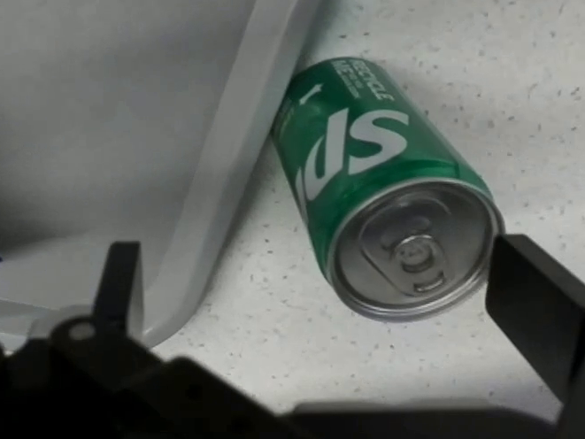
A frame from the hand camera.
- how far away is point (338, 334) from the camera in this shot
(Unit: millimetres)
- 364 millimetres.
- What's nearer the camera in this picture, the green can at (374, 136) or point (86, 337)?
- Point (86, 337).
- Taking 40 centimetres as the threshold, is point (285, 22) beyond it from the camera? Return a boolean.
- False
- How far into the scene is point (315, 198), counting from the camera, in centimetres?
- 21.0 centimetres.
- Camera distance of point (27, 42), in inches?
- 9.5 inches.
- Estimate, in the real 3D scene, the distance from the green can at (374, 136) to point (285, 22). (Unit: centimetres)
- 6.8 centimetres.
